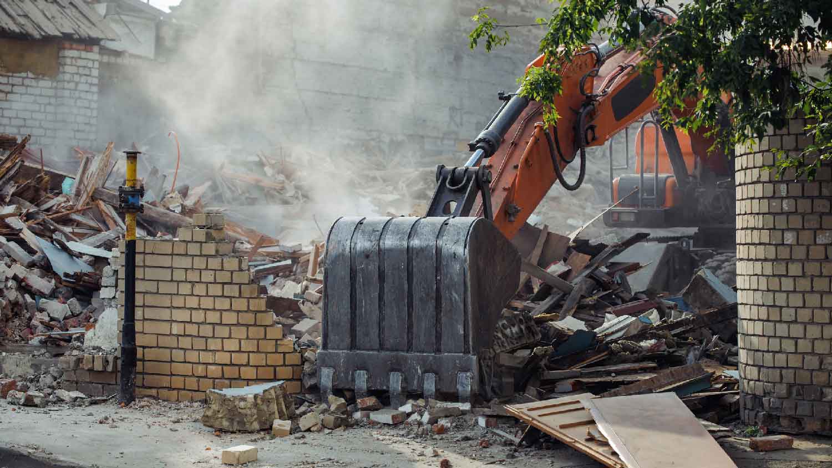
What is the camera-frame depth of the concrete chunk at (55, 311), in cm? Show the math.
Opposite edges: (39, 303), (71, 315)
Real span across the line of sight ≈ 38.6 cm
Span in pixels = √((71 - 39)² + (315 - 303)²) = 34 px
Focal length ≈ 930 px
Distance from the camera = focal length × real span / span in pixels = 930 × 38.6 / 34 = 1055.8 cm
